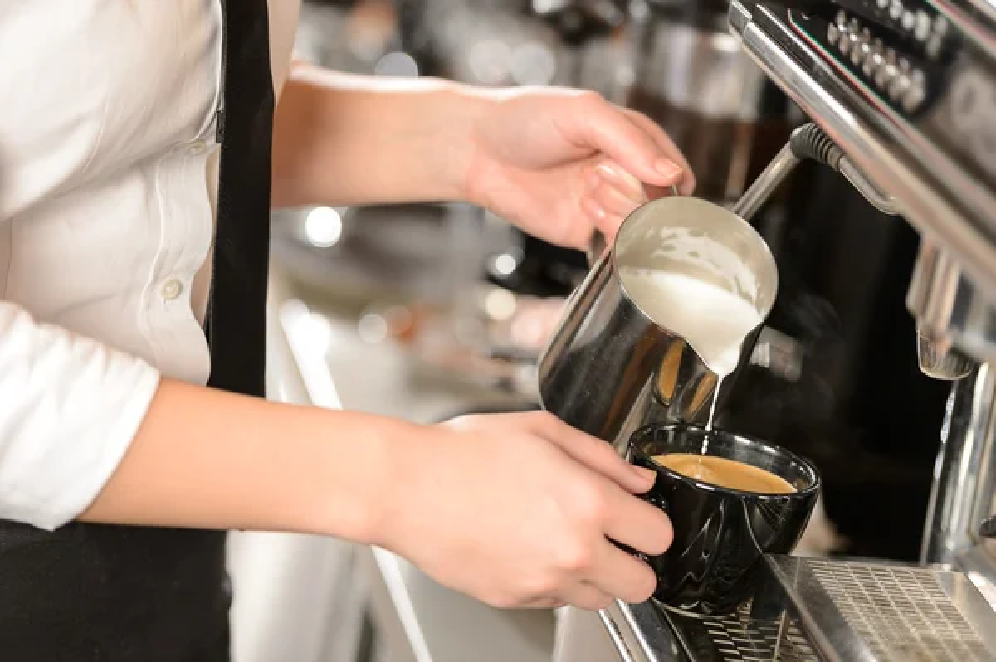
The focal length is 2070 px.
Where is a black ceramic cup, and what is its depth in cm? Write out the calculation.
Pixel: (721, 518)
Endpoints: (709, 613), (731, 433)
Span in pixels = √((731 − 709)² + (613 − 433)²) = 181 px
Real span ≈ 6.7 cm
Depth = focal length × real span / span in pixels = 2070 × 6.7 / 181 = 76.6 cm
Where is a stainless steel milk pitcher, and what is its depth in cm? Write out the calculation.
Pixel: (638, 347)
Endpoints: (573, 425), (732, 213)
Span in pixels = √((732 − 573)² + (425 − 213)²) = 265 px
Real span ≈ 11.0 cm
Depth = focal length × real span / span in pixels = 2070 × 11.0 / 265 = 85.9 cm
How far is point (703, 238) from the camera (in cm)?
90.0
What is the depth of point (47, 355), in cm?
74.7
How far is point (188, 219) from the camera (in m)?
0.904
